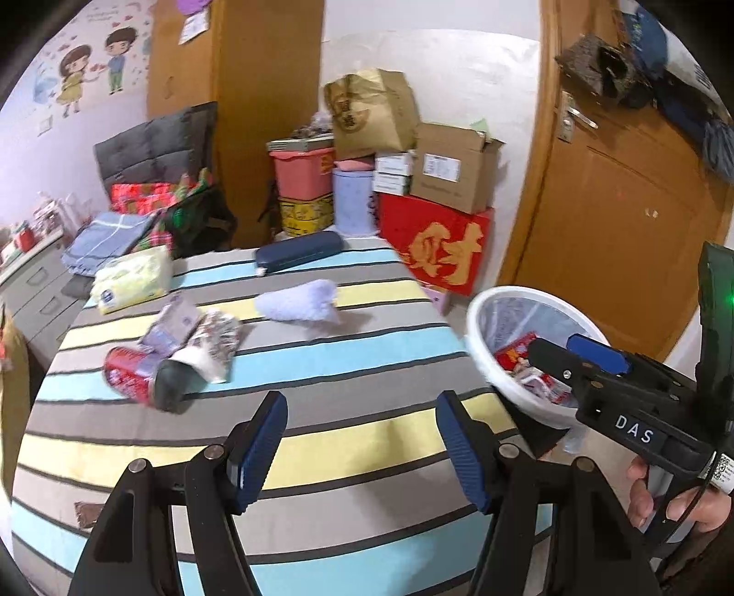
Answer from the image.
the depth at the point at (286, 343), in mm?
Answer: Roughly 291 mm.
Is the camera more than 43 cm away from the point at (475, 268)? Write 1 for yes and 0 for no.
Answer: 1
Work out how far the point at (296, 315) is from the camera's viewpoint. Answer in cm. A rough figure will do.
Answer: Roughly 27 cm.
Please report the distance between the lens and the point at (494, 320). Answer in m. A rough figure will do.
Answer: Roughly 0.41 m.
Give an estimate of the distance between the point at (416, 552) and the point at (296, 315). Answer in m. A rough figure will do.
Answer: Roughly 0.23 m.
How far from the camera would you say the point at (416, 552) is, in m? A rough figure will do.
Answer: Roughly 0.14 m.
